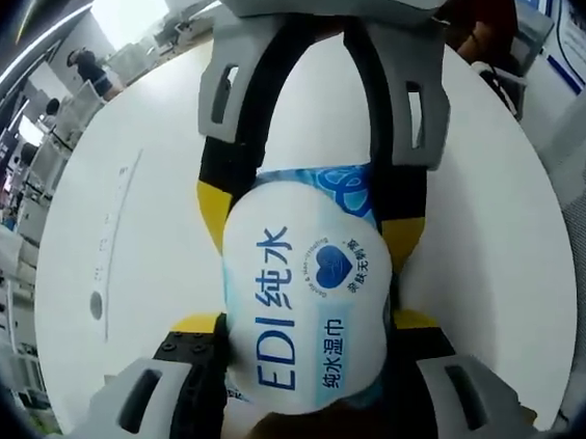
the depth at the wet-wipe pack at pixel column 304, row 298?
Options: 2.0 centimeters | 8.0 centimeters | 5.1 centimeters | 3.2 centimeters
8.0 centimeters
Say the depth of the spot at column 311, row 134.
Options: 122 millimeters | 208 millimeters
208 millimeters
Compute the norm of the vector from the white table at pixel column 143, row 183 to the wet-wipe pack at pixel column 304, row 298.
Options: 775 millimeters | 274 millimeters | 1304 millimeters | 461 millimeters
274 millimeters
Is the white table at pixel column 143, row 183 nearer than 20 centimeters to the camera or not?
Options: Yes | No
No
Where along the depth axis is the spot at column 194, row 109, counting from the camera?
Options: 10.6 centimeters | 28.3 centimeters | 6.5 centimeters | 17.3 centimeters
28.3 centimeters
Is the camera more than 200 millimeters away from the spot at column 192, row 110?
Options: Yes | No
Yes
